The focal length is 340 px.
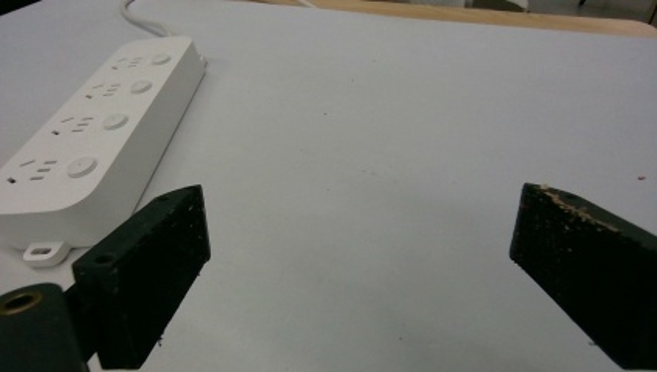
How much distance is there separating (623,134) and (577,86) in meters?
0.061

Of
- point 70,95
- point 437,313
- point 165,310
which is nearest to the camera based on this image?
point 165,310

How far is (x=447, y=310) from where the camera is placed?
5.51 inches

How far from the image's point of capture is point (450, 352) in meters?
0.128

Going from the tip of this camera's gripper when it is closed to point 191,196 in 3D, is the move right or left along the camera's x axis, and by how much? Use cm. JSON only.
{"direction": "left", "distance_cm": 4.4}

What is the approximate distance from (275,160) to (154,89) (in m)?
0.106

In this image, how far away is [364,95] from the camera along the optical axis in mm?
267

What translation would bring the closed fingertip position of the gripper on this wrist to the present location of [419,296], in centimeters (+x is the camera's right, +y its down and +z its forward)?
(3.1, 4.2, 3.3)

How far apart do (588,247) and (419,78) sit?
0.233 metres

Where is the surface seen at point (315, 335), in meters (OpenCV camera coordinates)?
(-0.005, 0.061, 0.137)

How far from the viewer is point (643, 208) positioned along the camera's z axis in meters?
0.167

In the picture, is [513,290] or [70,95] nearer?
[513,290]

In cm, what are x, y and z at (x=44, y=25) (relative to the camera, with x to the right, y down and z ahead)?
(-40.6, -22.9, 47.9)

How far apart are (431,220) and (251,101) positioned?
177mm

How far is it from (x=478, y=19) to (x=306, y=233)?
0.353 metres

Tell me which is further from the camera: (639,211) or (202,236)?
(639,211)

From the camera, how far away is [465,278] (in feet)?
0.491

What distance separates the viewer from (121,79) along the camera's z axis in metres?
0.254

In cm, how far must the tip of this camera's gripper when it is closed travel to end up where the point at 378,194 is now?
8.0

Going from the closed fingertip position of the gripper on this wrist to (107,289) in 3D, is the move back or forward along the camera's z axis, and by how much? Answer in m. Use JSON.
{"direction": "back", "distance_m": 0.052}

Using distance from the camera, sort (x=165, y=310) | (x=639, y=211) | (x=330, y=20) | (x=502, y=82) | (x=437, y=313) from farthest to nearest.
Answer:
(x=330, y=20) > (x=502, y=82) > (x=639, y=211) > (x=437, y=313) > (x=165, y=310)

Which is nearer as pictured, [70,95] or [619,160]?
[619,160]

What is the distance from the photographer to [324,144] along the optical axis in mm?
226

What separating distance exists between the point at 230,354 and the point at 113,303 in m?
0.088

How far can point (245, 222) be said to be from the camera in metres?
0.183

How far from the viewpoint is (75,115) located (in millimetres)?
224

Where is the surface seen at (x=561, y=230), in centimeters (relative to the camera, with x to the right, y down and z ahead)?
(5.4, 1.0, 7.7)
